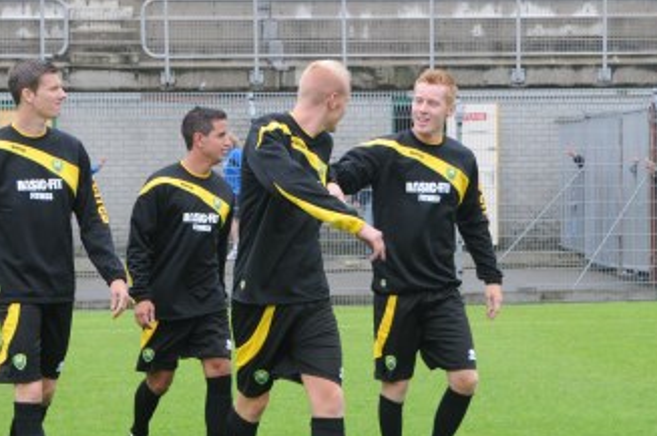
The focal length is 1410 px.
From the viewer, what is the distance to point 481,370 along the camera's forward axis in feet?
38.7

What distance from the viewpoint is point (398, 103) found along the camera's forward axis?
21.2 m

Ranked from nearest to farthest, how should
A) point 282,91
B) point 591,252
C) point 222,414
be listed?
point 222,414 → point 591,252 → point 282,91

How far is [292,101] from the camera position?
19707 millimetres

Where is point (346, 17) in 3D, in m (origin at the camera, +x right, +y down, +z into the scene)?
(0.29, -3.28, 22.98)

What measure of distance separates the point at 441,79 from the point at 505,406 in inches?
136

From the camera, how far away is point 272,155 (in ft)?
19.7

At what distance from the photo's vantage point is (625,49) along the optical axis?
24.8 m

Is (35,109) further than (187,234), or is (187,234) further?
(187,234)

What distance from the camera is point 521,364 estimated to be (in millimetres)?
12123

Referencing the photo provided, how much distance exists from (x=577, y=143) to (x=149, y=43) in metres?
7.88

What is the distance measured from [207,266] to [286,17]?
16495mm

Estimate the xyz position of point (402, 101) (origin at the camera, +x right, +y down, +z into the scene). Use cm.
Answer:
(111, -175, 2116)

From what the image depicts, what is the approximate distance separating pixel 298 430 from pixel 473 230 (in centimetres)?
225

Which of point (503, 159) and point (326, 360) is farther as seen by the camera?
point (503, 159)

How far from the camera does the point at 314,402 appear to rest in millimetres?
6141

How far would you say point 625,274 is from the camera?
735 inches

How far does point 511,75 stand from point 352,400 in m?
14.1

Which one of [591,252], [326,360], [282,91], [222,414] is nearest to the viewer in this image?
[326,360]

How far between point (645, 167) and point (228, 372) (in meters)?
11.6

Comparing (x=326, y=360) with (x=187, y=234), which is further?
(x=187, y=234)

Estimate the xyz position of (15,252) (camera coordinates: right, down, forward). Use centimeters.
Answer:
(-149, 16, 666)

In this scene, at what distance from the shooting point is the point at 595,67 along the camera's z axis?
23.9 m
